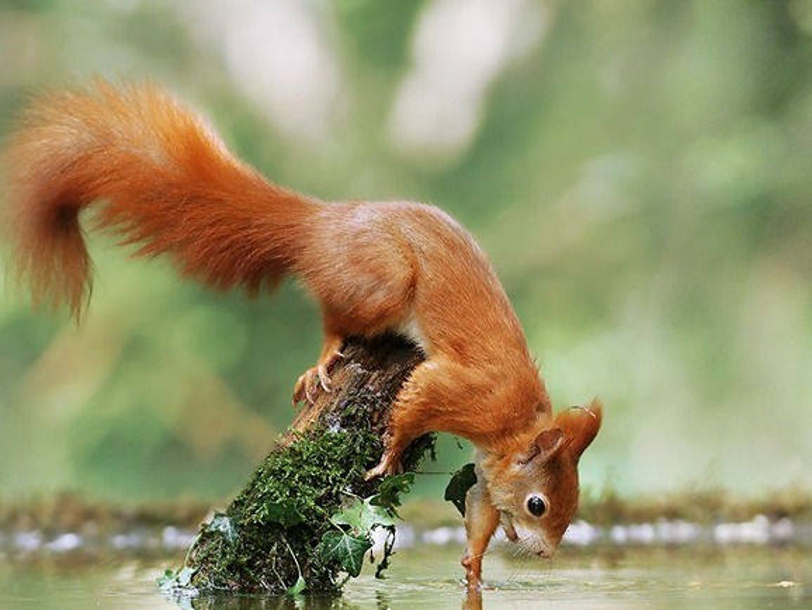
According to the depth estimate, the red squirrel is 1.55 metres from the camera.
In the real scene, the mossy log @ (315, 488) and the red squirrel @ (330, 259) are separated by 0.13 metres, point to point.
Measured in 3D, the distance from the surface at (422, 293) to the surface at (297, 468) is 0.13 metres.
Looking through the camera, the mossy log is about 1.58 metres away.
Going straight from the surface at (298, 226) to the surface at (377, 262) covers 0.06 metres.
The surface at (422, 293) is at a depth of 1.54 metres.
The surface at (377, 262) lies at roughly 1.54 metres from the camera.
